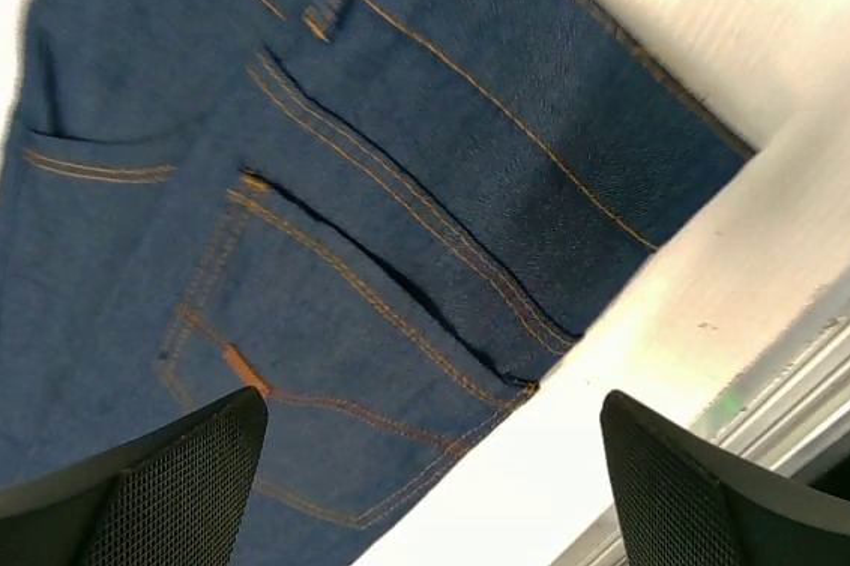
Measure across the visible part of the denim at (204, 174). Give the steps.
Actual size ≈ 24.5 cm
Opposite edges: (30, 14), (486, 433)
Size in pixels = √((486 - 30)² + (433 - 14)²) = 619 px
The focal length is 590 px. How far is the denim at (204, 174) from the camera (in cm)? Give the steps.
Distance from the camera = focal length × actual size / size in pixels = 590 × 24.5 / 619 = 23.4 cm
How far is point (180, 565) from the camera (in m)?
0.105
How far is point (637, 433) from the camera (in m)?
0.122
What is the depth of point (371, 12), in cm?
17.9
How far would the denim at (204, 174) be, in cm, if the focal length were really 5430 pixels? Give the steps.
Distance from the camera = focal length × actual size / size in pixels = 5430 × 24.5 / 619 = 214.9 cm
